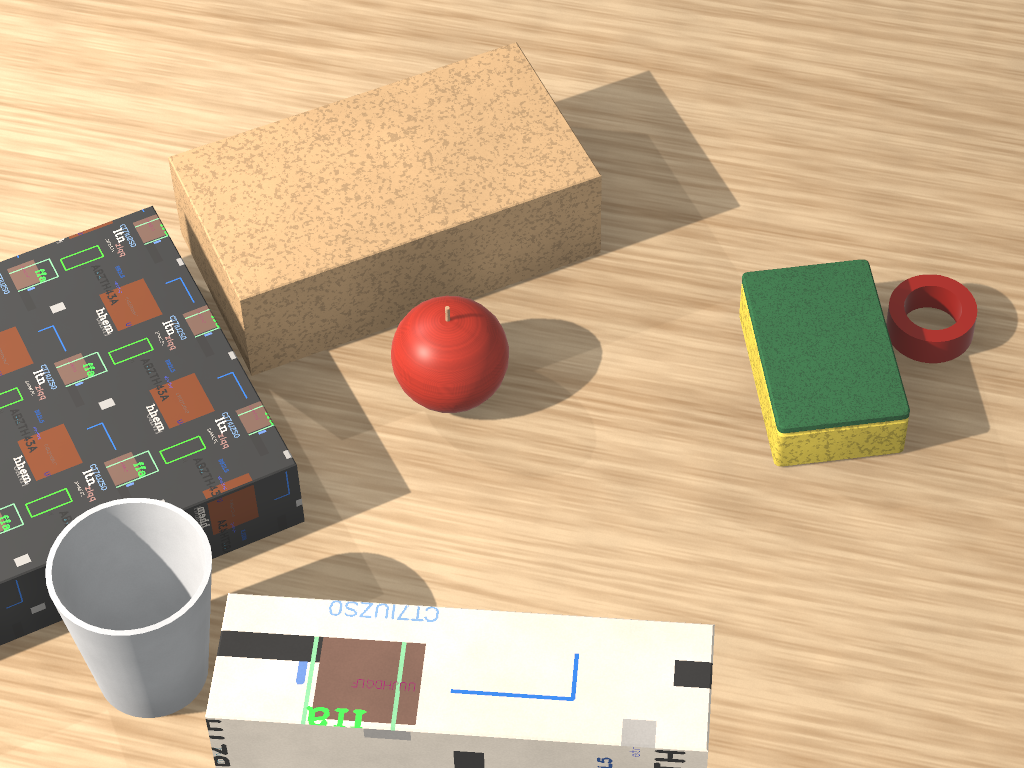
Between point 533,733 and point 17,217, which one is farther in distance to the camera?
point 17,217

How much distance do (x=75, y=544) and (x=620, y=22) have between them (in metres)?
0.535

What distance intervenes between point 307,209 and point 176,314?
94 mm

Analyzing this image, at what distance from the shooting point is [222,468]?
1396 mm

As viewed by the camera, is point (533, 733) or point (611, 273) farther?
point (611, 273)

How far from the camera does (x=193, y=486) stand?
138.9 centimetres

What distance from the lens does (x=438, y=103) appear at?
1.534m

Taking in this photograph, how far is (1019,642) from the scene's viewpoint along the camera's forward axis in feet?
4.538

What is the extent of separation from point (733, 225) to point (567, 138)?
117 mm

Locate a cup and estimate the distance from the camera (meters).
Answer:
[136, 588], 1.374 meters

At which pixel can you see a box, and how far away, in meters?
[386, 205], 1.487 meters

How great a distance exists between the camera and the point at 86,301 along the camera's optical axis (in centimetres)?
146.7

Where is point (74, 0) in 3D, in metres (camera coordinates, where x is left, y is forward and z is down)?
(0.274, 1.688, -0.240)

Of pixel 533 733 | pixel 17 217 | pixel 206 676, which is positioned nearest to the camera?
pixel 533 733

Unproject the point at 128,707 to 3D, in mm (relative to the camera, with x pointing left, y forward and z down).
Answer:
(193, 1357, 163)

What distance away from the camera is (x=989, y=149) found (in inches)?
62.80

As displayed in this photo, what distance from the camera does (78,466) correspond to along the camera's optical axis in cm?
139.8

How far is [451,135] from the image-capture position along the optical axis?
1519 millimetres

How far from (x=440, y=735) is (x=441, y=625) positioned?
0.048 metres
